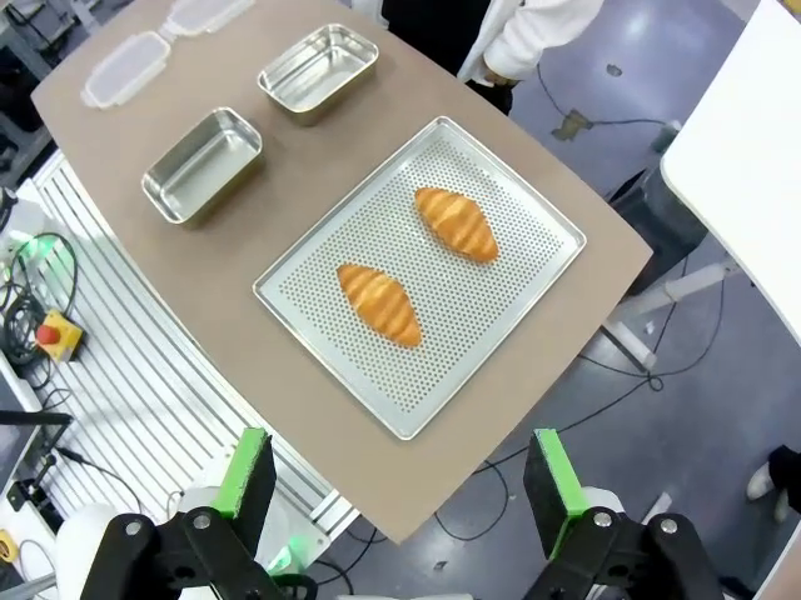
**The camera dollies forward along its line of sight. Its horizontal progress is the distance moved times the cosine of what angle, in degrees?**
About 77°

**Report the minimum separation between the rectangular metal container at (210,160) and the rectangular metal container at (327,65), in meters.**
About 0.056 m

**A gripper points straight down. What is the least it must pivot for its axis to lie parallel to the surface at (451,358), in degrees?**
About 87°

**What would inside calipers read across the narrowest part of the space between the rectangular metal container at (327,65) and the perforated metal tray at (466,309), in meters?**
About 0.117 m

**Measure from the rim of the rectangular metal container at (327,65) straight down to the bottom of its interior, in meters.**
About 0.054 m

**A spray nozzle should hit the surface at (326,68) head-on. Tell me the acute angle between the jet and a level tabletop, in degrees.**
About 86°

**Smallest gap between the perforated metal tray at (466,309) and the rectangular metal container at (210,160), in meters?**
About 0.116 m

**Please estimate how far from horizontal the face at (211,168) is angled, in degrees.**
About 0°

